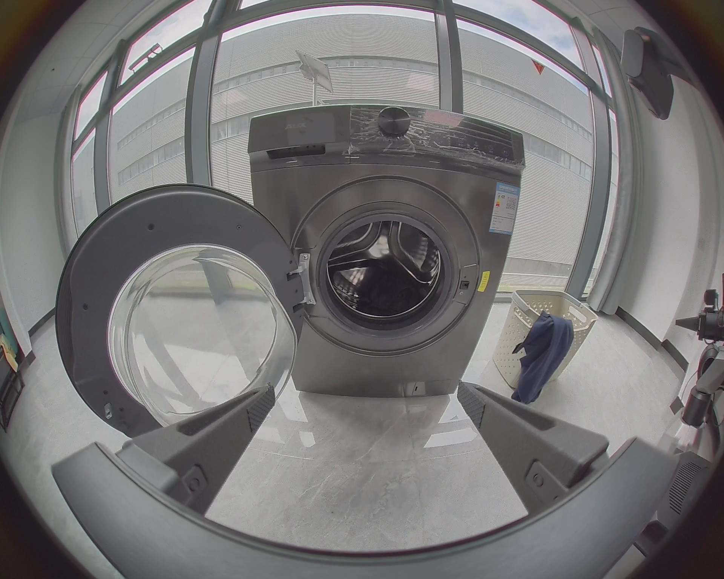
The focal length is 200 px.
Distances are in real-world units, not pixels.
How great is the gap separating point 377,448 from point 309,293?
0.517m

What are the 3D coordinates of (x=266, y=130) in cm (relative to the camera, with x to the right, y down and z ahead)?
(-19.4, -32.1, 30.6)

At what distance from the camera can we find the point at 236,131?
89.7 centimetres

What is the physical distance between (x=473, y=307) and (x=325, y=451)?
60.9cm

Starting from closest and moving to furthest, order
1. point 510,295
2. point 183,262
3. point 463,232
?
point 183,262 < point 463,232 < point 510,295

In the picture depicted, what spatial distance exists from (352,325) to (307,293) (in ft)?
0.485

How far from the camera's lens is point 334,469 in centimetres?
44.2

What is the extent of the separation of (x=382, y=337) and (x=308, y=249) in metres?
0.305

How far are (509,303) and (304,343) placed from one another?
1.513 meters

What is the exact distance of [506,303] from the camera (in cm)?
129.2

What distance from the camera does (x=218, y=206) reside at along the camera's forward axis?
0.234 metres

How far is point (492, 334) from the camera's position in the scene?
0.986 metres

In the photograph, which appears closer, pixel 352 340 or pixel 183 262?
pixel 183 262

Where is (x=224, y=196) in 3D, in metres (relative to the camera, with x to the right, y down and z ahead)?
(-0.207, -0.141, 0.244)

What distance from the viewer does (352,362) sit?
1.904 ft

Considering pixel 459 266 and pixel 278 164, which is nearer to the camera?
pixel 278 164

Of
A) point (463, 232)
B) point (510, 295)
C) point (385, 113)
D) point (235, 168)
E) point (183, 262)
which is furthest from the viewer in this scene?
point (510, 295)

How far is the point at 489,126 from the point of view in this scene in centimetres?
28.4

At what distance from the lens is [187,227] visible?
203 mm

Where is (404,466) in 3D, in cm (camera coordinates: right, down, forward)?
(12.8, 52.6, 44.9)

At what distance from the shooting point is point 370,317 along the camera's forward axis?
581 mm

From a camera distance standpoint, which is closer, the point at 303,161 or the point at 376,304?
the point at 303,161

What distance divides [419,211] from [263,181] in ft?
1.104
